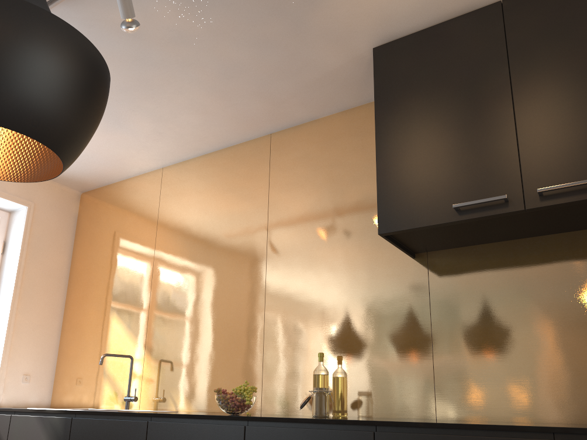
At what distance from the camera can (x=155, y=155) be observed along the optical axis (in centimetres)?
406

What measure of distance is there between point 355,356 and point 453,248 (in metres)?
0.80

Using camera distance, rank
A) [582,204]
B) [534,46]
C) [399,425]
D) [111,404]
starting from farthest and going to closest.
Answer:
[111,404], [534,46], [582,204], [399,425]

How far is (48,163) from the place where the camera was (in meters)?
1.23

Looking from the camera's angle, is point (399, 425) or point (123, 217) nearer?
point (399, 425)

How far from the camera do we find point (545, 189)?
2.08 meters

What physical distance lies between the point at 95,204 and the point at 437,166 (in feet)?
10.8

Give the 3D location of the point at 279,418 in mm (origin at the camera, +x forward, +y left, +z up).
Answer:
(2184, 62, -860)

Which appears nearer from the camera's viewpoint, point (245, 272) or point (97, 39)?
point (97, 39)

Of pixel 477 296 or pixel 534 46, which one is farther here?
pixel 477 296

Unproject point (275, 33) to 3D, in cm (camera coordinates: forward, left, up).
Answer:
(275, 10, 96)

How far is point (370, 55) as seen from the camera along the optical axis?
9.51 ft

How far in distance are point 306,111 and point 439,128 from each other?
1.18 meters

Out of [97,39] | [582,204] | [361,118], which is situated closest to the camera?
[582,204]

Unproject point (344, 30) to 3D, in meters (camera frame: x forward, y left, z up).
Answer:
(2.72, -0.26, 0.96)

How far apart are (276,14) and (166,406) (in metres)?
2.57

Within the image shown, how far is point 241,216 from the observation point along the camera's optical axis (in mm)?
3625

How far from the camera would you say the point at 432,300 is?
2.71m

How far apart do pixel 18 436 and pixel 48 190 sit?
2.17m

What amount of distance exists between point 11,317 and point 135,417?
6.37ft

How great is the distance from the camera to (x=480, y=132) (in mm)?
2349

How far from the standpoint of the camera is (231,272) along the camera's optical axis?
3518 millimetres

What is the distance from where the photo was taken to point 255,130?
368 cm
